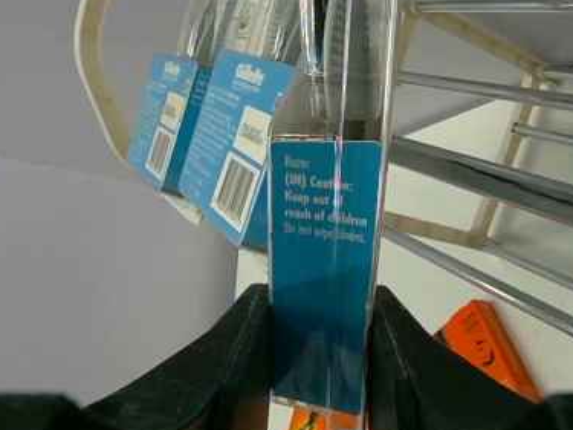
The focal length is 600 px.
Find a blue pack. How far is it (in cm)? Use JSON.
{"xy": [223, 173], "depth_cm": 25.3}
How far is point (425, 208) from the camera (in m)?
0.692
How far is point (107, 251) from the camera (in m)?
0.956
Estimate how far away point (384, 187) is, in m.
0.115
